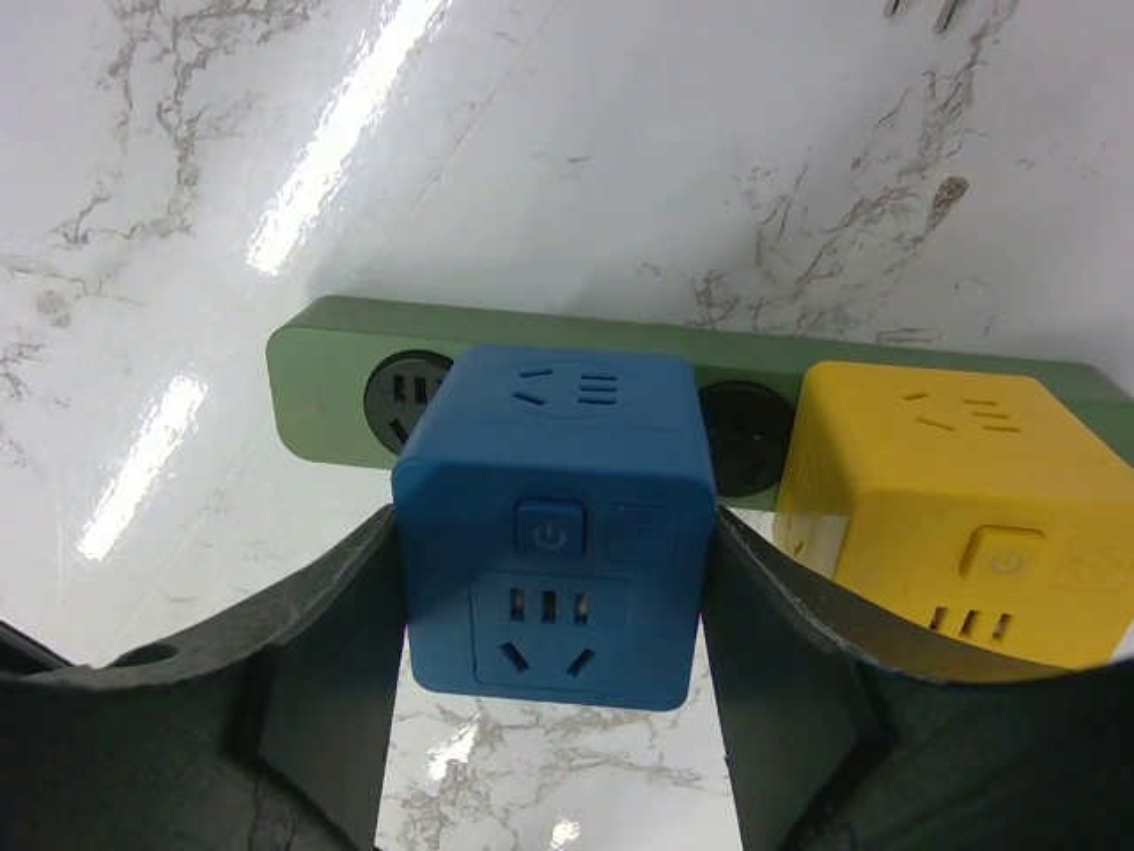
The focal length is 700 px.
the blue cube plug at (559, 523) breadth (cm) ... 6
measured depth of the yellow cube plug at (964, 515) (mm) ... 130
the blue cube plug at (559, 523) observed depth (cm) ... 13
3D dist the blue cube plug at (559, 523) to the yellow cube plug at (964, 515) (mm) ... 77
